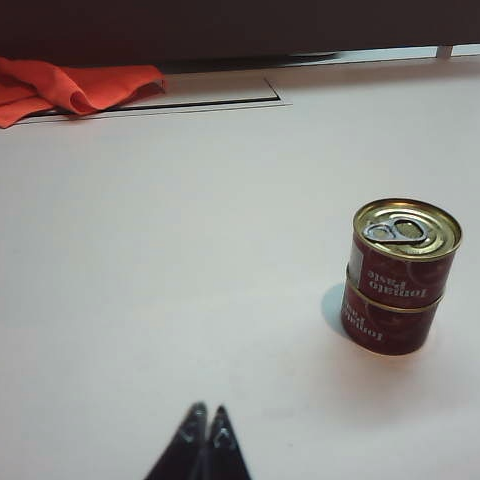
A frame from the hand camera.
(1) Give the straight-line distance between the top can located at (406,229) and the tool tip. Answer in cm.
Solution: 17.2 cm
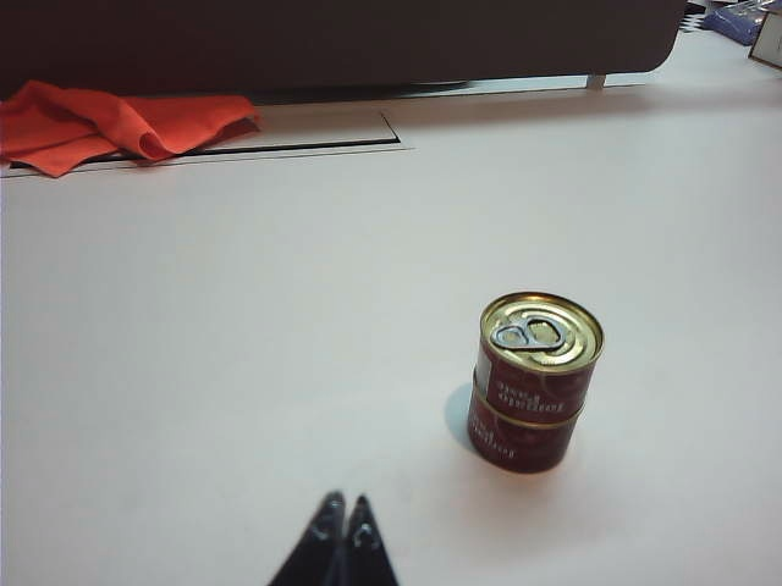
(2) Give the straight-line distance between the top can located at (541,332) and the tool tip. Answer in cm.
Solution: 17.1 cm
